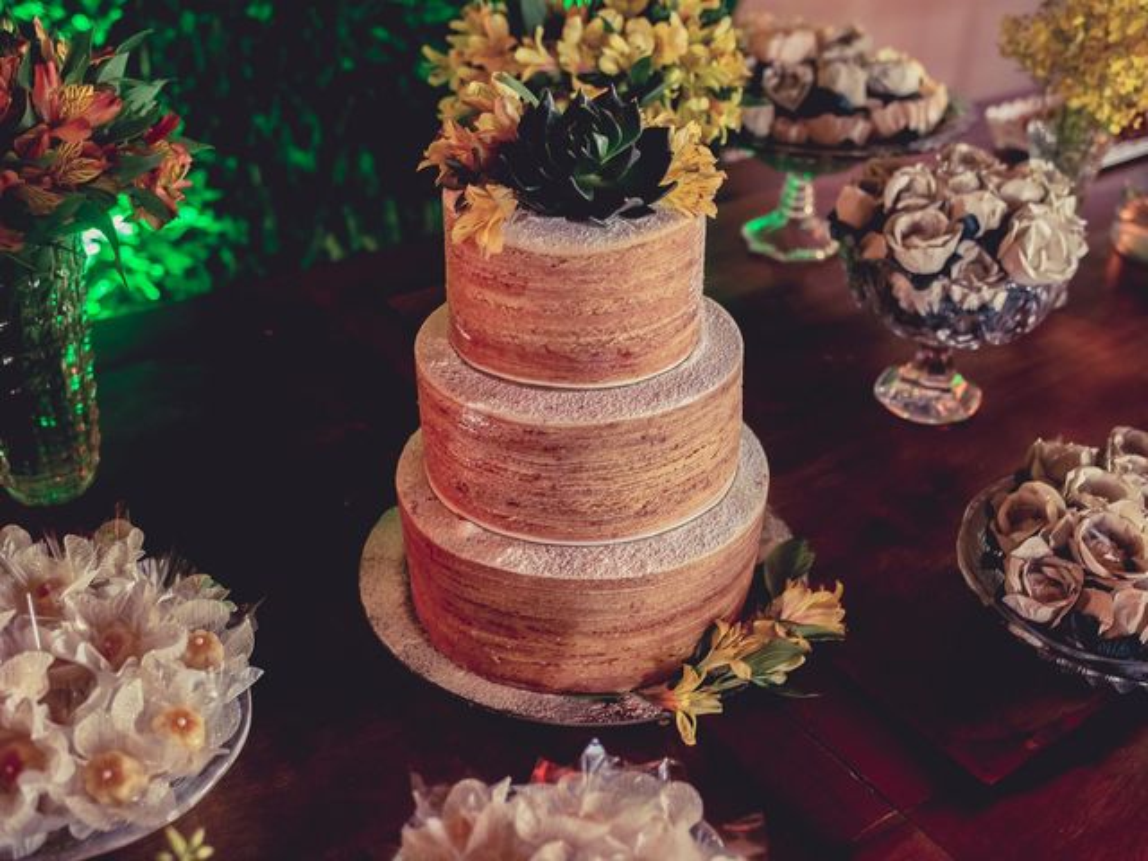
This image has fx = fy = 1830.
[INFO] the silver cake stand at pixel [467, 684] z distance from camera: 47.4 inches
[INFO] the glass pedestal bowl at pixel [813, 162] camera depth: 66.8 inches
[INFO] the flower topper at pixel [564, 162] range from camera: 43.6 inches
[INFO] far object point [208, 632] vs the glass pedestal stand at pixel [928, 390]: the glass pedestal stand at pixel [928, 390]
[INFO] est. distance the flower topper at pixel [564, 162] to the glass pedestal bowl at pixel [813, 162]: 25.1 inches
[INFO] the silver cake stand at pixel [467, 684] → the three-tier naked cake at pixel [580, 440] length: 7.6 inches
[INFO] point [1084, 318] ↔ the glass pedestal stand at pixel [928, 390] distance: 9.0 inches
